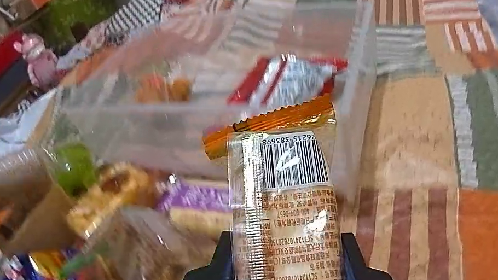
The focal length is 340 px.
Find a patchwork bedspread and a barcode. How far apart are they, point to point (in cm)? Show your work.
Patchwork bedspread: pixel (478, 204), depth ≈ 19.7 cm
Barcode: pixel (293, 160), depth ≈ 10.7 cm
Gap in the image plane ≈ 12.9 cm
Depth gap = 19.7 - 10.7 = 9.0 cm
Straight-line distance = √(gap in the image plane² + depth gap²) = √(12.9² + 9.0²) = 15.7 cm
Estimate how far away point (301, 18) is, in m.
0.290
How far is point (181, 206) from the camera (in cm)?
21.9
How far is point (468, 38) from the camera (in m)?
0.424
